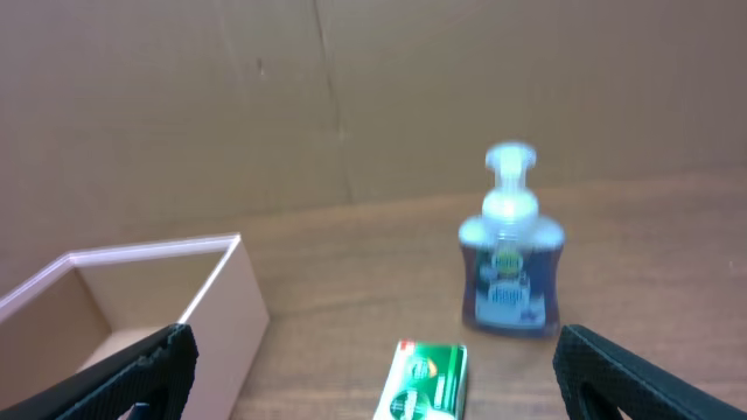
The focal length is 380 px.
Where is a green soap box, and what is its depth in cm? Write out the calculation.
Location: (426, 380)
Edge pixels: (388, 379), (464, 384)
Size in the image = √((464 - 388)² + (384 - 379)²) = 76 px
Actual size ≈ 5.4 cm
Distance from the camera = focal length × actual size / size in the image = 380 × 5.4 / 76 = 27.0 cm
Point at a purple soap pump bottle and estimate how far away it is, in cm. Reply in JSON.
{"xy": [511, 239], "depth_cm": 28.0}
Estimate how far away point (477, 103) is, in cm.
55.2
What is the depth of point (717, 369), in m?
0.277
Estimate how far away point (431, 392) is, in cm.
25.6
